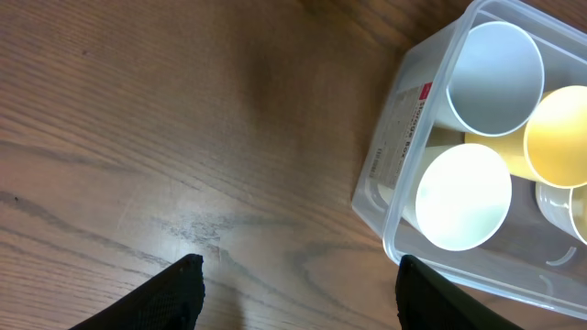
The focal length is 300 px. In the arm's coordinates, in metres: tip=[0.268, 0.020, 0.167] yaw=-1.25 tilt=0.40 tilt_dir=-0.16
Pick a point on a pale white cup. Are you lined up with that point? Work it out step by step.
Pale white cup: pixel (457, 205)
Going straight down, the gripper lands at: (256, 184)
Error right in the image: about 0.138 m
Error up in the image: about -0.005 m
Image right, in the arm's axes = (cos(yaw), sin(yaw)) = (cos(-1.25), sin(-1.25)) = (0.315, -0.949)
Image up, in the arm's axes = (-sin(yaw), cos(yaw)) = (0.949, 0.315)
Move = error right * image right + error up * image up = 0.138 * (0.315, -0.949) + (-0.005) * (0.949, 0.315) = (0.039, -0.133) m
New position = tip + move = (0.268, 0.020) + (0.039, -0.133) = (0.307, -0.113) m
Distance to move = sqrt(0.039^2 + (-0.133)^2) = 0.139 m
Lined up (within 0.02 m)? 0.139 >= 0.02, so no
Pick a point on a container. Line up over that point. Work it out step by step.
Container: pixel (526, 266)
Going straight down, the gripper lands at: (256, 184)
Error right in the image: about 0.304 m
Error up in the image: about -0.100 m
Image right, in the arm's axes = (cos(yaw), sin(yaw)) = (cos(-1.25), sin(-1.25)) = (0.315, -0.949)
Image up, in the arm's axes = (-sin(yaw), cos(yaw)) = (0.949, 0.315)
Move = error right * image right + error up * image up = 0.304 * (0.315, -0.949) + (-0.100) * (0.949, 0.315) = (0.001, -0.320) m
New position = tip + move = (0.268, 0.020) + (0.001, -0.320) = (0.269, -0.300) m
Distance to move = sqrt(0.001^2 + (-0.320)^2) = 0.320 m
Lined up already (within 0.02 m)? 0.320 >= 0.02, so no
